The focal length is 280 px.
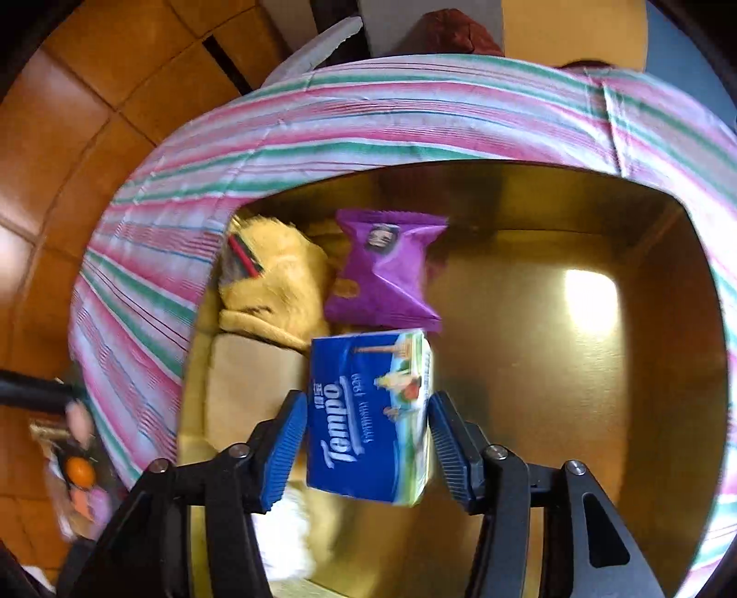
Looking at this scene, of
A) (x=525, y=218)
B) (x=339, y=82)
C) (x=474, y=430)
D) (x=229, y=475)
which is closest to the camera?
(x=229, y=475)

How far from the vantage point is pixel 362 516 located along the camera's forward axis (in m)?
0.129

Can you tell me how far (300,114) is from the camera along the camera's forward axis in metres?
0.250

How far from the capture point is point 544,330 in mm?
128

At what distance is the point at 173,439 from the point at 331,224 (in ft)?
0.695

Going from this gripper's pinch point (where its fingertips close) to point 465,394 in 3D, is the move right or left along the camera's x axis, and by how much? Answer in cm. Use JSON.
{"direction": "right", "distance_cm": 4.9}

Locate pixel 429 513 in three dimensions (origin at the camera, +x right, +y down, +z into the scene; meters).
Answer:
(0.033, 0.101, 0.121)

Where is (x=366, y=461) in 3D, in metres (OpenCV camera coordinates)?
(0.000, 0.058, 0.107)

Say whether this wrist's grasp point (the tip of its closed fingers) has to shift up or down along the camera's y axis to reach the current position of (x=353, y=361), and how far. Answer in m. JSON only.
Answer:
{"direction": "up", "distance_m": 0.019}

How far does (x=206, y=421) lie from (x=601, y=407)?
0.215 meters

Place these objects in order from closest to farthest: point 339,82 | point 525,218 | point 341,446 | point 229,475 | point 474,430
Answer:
point 229,475, point 474,430, point 341,446, point 525,218, point 339,82

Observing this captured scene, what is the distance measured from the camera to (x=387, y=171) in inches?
4.90

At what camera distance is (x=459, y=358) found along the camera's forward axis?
138mm

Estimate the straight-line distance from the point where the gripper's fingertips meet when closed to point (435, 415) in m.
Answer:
0.037

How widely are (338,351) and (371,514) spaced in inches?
3.68

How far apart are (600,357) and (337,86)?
357 mm

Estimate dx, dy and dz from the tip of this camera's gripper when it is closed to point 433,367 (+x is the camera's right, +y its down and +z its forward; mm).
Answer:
(33, -13, 12)

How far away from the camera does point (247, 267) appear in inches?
5.11

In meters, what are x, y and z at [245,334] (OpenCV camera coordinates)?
(-0.061, 0.007, 0.134)

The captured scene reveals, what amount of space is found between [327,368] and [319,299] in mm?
37

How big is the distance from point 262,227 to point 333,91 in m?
0.245

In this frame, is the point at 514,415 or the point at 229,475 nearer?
the point at 229,475

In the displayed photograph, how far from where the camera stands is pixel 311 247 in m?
0.145

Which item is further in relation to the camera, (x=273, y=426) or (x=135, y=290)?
(x=135, y=290)

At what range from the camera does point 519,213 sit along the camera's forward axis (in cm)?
13.2

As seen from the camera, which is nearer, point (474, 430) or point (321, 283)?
point (474, 430)

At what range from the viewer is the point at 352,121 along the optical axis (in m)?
0.218
